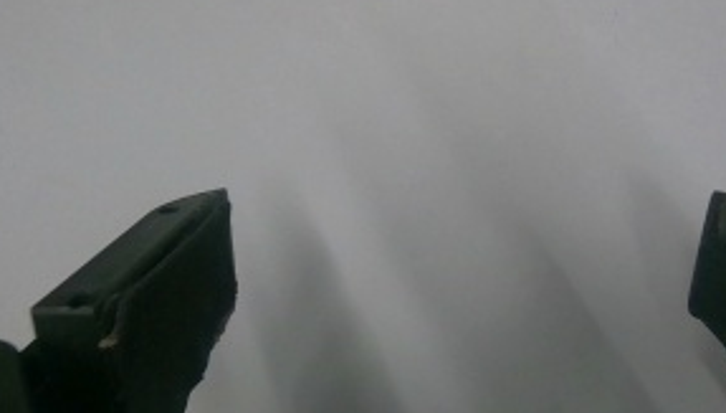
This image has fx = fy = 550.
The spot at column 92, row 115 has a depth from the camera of sixteen centimetres.
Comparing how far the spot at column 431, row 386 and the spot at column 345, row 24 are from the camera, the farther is the spot at column 345, row 24.
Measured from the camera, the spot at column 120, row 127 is sixteen centimetres away.
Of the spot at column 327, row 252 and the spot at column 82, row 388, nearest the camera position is the spot at column 82, row 388.
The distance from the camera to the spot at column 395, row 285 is thirteen centimetres.
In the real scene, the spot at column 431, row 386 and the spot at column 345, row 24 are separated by ten centimetres, point to point.
